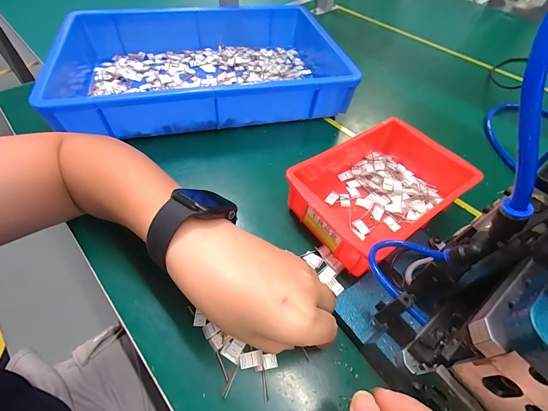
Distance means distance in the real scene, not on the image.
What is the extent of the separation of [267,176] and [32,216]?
0.872 feet

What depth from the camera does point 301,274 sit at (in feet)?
0.660

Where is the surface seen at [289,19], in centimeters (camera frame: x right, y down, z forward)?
(3.2, -39.5, 57.7)

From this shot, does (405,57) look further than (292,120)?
Yes

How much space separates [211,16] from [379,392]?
0.604 metres

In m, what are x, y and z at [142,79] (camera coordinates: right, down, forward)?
(-0.230, -0.221, 0.471)

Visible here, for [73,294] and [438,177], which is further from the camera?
[73,294]

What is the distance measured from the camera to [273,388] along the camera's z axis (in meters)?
0.234

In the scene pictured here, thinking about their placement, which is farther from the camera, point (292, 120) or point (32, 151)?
point (292, 120)

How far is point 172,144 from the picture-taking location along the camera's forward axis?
1.313 ft

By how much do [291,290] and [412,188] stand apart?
0.261 m

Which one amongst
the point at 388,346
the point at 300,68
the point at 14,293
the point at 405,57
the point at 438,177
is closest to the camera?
the point at 388,346

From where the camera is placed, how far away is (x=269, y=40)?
1.992ft

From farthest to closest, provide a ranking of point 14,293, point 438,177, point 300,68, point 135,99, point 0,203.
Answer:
1. point 14,293
2. point 300,68
3. point 438,177
4. point 135,99
5. point 0,203

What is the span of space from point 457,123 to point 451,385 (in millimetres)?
467

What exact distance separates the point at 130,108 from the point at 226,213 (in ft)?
0.760

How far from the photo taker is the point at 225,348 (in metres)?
0.246

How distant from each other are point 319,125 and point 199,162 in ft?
0.681

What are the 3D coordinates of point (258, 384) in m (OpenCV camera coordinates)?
(-0.013, 0.151, 0.235)

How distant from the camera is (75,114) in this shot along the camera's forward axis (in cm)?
32.0

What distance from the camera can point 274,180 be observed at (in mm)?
378

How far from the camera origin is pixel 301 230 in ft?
1.086

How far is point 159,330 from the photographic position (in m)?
0.256
